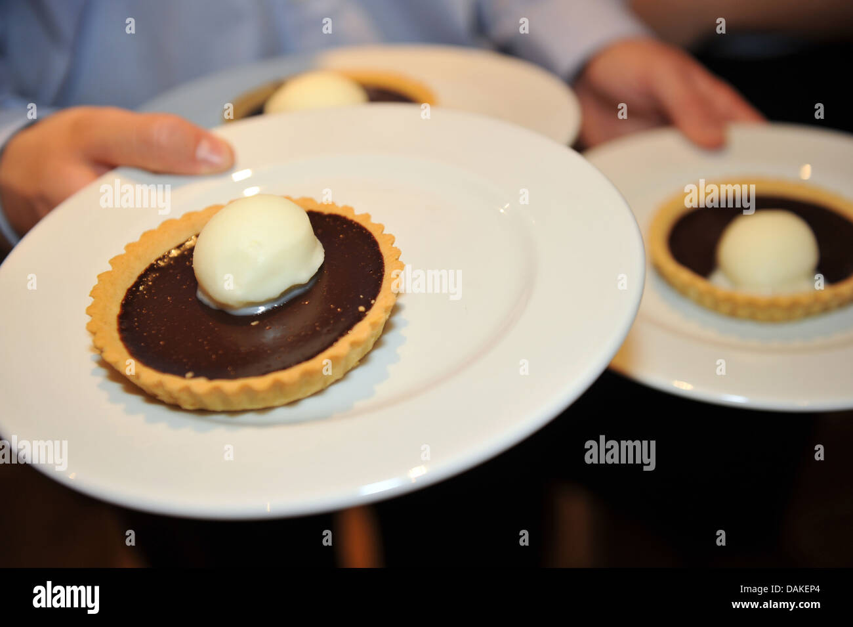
| the chocolate tart at column 232, row 344 observed depth (meters) | 0.315 |
| the scoop of vanilla ice cream at column 256, row 251 vs the blurred background plate at column 415, row 62 closest | scoop of vanilla ice cream |
| point-to-point distance the blurred background plate at column 415, row 62–the scoop of vanilla ice cream at column 256, row 251 (meters) | 0.262 |
| the scoop of vanilla ice cream at column 256, row 251 physical width (meters) | 0.045 |
| the chocolate tart at column 232, row 344 measured length (meters) | 0.109 |
| the golden pastry crust at column 245, row 385 to the dark chocolate ganache filling at column 259, row 336 dist (meters) | 0.029 |
| longest extent of the blurred background plate at column 415, row 62 (meters) | 0.244 |
